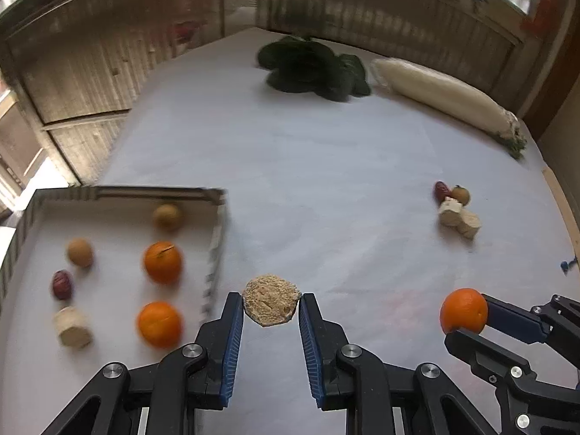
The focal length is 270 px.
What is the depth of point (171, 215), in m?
0.206
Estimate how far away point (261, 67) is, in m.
0.374
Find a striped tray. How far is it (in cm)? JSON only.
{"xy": [130, 201], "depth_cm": 21.4}
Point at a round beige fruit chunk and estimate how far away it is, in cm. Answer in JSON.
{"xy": [271, 298], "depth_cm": 11.9}
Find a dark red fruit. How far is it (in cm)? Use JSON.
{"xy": [61, 285], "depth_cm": 17.5}
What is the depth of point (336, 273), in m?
0.211
